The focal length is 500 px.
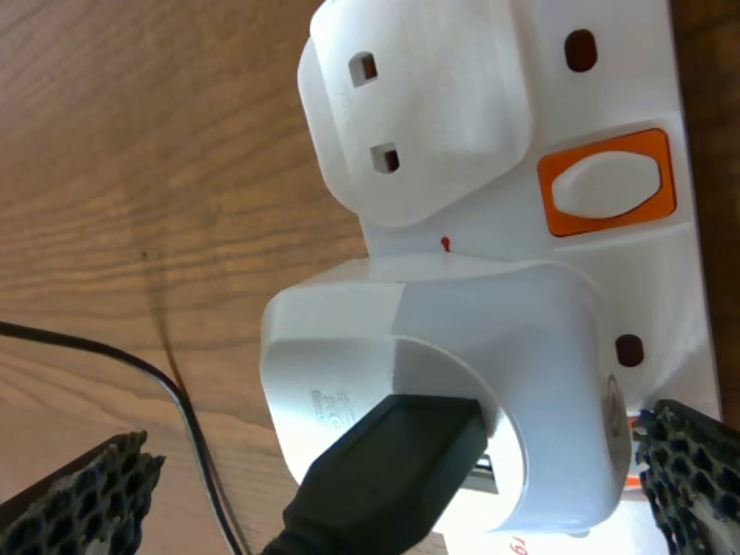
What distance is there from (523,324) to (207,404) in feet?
0.601

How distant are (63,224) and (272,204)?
138 mm

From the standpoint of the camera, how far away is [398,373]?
79 mm

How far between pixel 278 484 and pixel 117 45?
18.2 cm

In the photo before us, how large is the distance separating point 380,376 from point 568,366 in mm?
29

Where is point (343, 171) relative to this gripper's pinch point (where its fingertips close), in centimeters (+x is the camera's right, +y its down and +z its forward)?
(-0.7, -5.7, 1.3)

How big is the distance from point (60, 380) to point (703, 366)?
1.075ft

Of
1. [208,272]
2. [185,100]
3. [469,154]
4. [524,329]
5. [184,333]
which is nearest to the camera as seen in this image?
[524,329]

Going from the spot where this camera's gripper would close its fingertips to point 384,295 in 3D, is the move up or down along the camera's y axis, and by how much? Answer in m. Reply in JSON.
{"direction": "up", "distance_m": 0.031}

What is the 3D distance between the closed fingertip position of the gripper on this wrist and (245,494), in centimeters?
15.9

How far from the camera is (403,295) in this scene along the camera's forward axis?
83mm

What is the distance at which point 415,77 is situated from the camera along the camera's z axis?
93 mm

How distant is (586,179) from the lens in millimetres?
88

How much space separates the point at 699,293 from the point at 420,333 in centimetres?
5.3

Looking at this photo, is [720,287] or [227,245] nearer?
[720,287]

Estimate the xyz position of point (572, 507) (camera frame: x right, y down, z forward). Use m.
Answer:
(0.030, 0.034, 0.074)

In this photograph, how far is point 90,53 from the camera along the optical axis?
0.188 metres

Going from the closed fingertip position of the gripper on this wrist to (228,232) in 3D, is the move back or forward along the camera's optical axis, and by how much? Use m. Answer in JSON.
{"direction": "forward", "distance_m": 0.083}

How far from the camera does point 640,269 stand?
3.50 inches

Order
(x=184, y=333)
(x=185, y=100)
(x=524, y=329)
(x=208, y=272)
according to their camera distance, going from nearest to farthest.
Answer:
(x=524, y=329) → (x=185, y=100) → (x=208, y=272) → (x=184, y=333)

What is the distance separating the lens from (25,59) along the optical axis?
8.39 inches

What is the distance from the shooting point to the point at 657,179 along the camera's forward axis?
0.085 metres

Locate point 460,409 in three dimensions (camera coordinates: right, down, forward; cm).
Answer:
(1.3, 1.9, 7.1)

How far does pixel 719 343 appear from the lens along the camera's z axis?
0.346 feet

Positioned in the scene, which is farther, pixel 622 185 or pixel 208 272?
pixel 208 272

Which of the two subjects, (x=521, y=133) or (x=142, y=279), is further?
(x=142, y=279)

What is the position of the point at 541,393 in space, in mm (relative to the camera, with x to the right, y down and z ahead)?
(24, 16, 70)
